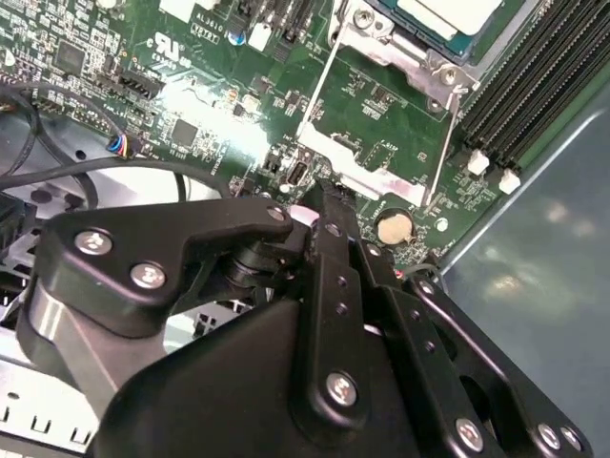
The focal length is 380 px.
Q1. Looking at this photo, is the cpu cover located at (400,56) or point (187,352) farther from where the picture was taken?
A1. cpu cover located at (400,56)

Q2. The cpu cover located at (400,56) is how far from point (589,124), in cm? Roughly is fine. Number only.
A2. 10

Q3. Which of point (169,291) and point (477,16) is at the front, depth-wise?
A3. point (169,291)

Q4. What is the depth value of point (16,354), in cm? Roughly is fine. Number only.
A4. 16

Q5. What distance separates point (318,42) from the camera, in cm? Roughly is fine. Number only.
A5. 17

